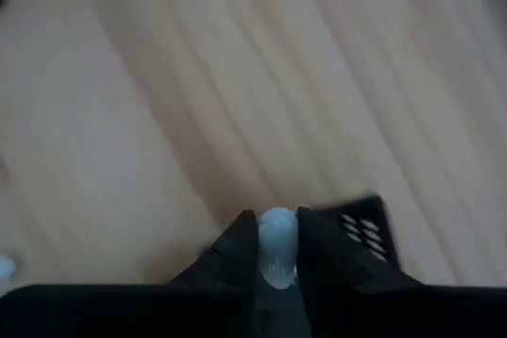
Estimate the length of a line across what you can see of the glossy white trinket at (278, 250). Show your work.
Real size ~ 2.9 cm
Opposite edges: (278, 207), (278, 288)
Size in pixels = 288 - 207 = 81 px
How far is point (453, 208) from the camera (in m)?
0.24
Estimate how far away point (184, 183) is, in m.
0.23
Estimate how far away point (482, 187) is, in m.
0.24
